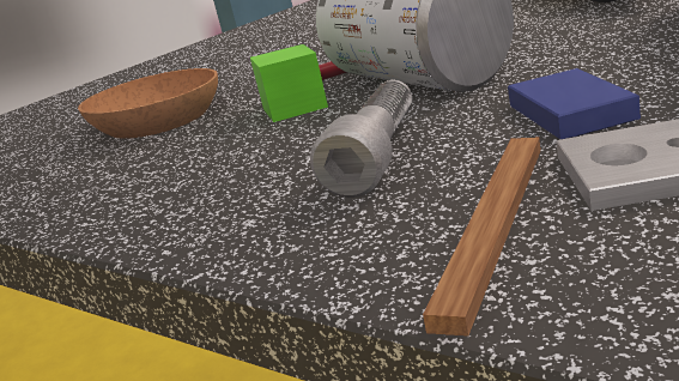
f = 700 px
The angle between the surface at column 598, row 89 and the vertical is 90°.
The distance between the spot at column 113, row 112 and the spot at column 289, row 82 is 4.2 inches.
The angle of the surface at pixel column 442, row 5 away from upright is 0°.
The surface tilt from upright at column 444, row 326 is 0°.
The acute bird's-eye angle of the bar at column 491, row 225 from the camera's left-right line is 66°.
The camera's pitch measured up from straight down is 67°.
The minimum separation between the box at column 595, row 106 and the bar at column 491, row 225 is 0.5 inches.
